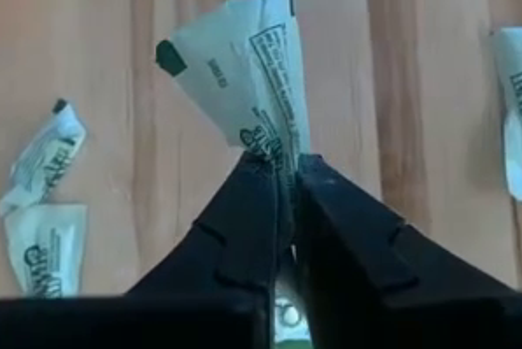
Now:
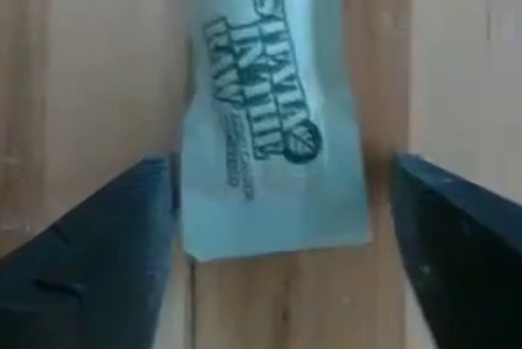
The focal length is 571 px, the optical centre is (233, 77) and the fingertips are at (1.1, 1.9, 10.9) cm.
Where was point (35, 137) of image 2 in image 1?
[418, 144]
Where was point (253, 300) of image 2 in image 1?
out of view
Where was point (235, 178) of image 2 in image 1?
out of view
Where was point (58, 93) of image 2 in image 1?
[428, 120]
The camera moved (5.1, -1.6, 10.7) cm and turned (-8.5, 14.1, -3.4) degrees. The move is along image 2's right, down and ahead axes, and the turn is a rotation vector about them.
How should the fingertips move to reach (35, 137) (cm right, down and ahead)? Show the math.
In image 1: (418, 144)
Lens distortion: small
Without the rotation = (418, 144) rotated by (8.5, -14.1, 3.4) degrees = (269, 64)
Disparity in x = 269 - 35 = 234 px
Pixels from centre = 269 - 233 = 36 px
Depth = (focal length × move right - pixels from centre × move ahead) / disparity = (571 × 5.1 - 36 × 10.7) / 234 = (2912.1 - 385.2) / 234 = 2526.9 / 234 = 10.8 cm
Right of the camera = (x - centre x) × depth / focal length = (35 - 233) × 10.8 / 571 = -3.7 cm
Down from the camera = (y - centre y) × depth / focal length = (137 - 77) × 10.8 / 571 = 1.1 cm
Offset = (right, down, depth) - fingertips = (-3.7, 1.1, 10.8) - (1.1, 1.9, 10.9) = (-4.8, -0.8, -0.1) cm
Between the fingers? maybe
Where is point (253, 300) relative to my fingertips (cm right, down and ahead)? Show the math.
In image 1: out of view, so can't triangulate
Depth by eye ≈ 10.7 cm
Right of the camera = (x - centre x) × depth / focal length = (253 - 233) × 10.7 / 571 = 0.4 cm
Down from the camera = (y - centre y) × depth / focal length = (300 - 77) × 10.7 / 571 = 4.2 cm
Offset = (right, down, depth) - fingertips = (0.4, 4.2, 10.7) - (1.1, 1.9, 10.9) = (-0.7, 2.3, -0.2) cm
Between the fingers? no
